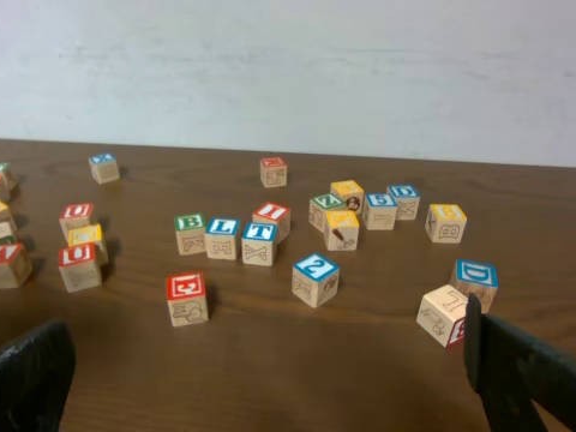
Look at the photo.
Please check if the red cube at pixel (186, 298)'s width goes beyond 1.7in.
No
Camera-to-white cube at pixel (444, 315) range?
Roughly 11.3in
